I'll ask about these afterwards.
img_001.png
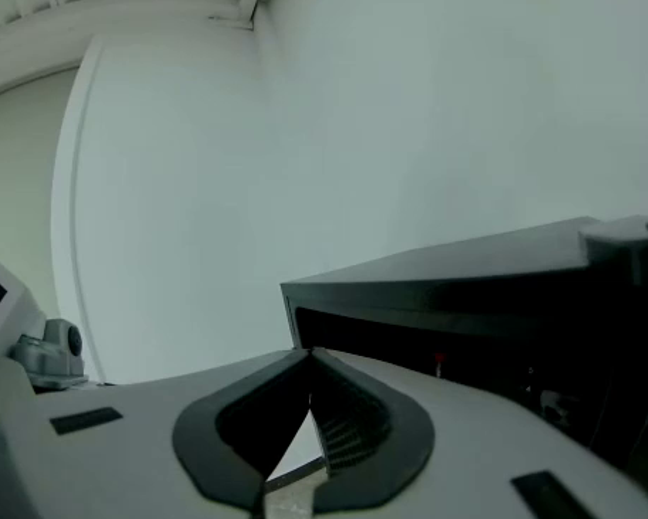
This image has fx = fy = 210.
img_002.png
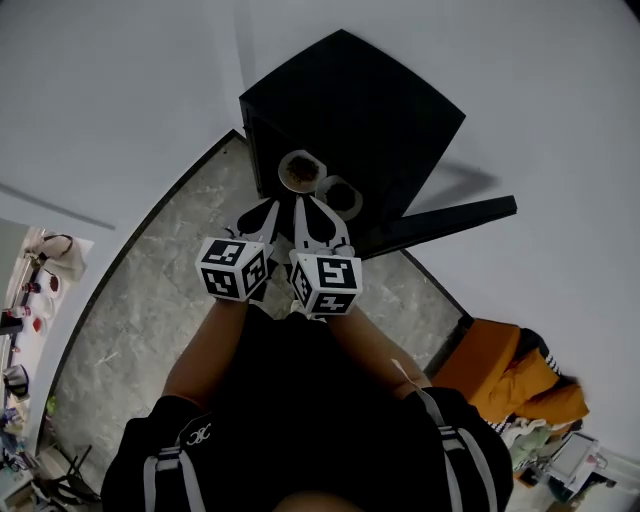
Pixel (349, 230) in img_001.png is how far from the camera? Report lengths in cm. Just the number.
66.7
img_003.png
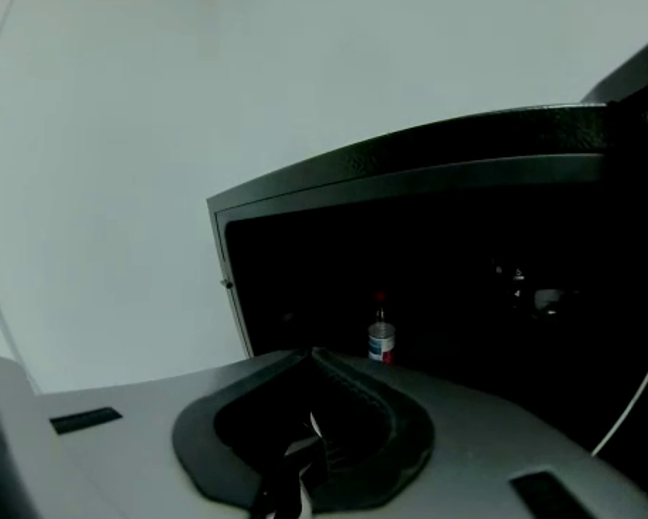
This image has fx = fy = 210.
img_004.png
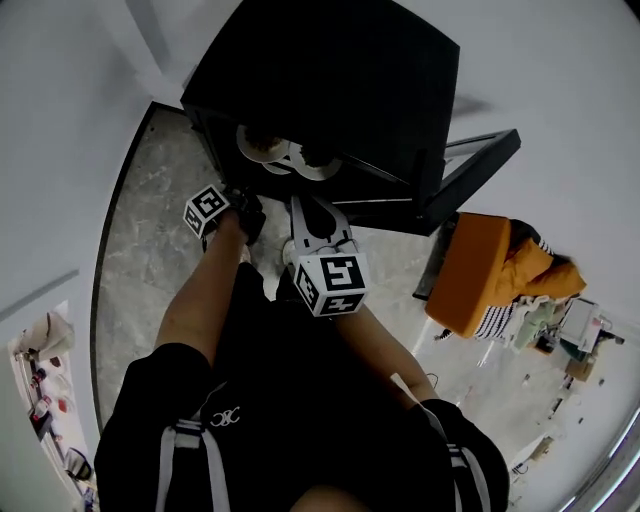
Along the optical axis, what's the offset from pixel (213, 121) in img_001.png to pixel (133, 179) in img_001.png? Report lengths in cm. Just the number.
-14.5
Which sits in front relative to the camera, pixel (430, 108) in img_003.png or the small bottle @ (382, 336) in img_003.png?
pixel (430, 108) in img_003.png
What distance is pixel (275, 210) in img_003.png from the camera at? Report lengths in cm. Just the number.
16.4
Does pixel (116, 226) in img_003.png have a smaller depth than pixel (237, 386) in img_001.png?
no
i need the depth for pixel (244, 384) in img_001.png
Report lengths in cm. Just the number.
6.6
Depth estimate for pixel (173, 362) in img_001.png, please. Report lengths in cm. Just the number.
64.0
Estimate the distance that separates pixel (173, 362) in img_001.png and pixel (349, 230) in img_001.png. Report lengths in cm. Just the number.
77.9
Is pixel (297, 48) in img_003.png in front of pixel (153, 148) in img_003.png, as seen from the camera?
yes
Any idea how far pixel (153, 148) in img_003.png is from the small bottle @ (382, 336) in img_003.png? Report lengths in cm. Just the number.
85.1
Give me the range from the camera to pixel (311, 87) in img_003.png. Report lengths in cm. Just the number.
45.3
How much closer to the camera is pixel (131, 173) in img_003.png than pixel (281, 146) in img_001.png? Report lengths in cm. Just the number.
39.9
